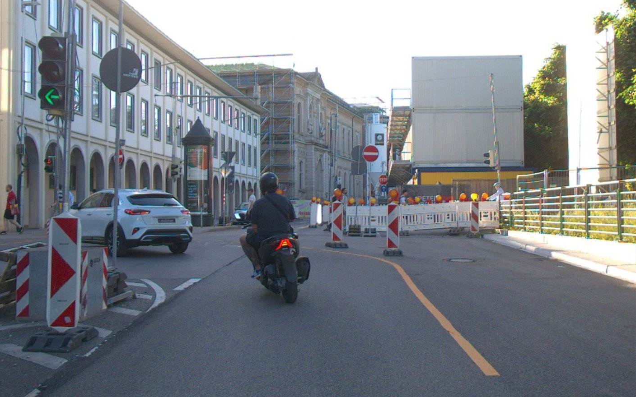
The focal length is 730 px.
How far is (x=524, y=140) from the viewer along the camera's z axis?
45416 millimetres

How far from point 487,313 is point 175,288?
189 inches

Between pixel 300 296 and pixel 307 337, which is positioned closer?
pixel 307 337

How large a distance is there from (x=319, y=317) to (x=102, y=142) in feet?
106

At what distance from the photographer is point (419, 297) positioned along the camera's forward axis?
1013cm

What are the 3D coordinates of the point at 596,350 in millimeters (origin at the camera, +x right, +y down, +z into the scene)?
(2690, 1401, 6965)

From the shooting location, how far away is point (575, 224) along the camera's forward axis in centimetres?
1953

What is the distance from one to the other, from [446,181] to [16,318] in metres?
30.0

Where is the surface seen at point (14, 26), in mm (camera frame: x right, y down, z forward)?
(-11810, -6385, 28891)

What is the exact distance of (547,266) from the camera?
47.6 feet

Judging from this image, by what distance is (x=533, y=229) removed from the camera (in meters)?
23.2

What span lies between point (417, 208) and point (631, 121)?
10789 mm

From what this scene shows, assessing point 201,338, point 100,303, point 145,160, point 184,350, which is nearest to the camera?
point 184,350

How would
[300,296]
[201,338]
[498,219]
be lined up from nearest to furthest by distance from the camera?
[201,338] → [300,296] → [498,219]

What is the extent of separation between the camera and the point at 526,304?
9538mm

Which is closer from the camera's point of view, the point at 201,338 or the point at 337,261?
the point at 201,338

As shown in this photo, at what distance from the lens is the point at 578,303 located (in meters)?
9.69

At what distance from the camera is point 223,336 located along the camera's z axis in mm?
7526

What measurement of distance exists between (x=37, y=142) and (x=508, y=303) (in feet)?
85.5

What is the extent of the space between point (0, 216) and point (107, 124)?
464 inches

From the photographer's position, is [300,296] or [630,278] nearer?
[300,296]

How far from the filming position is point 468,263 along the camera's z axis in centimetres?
1515

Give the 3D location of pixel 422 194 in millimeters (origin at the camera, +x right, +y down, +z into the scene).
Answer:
(4715, -165, 32793)
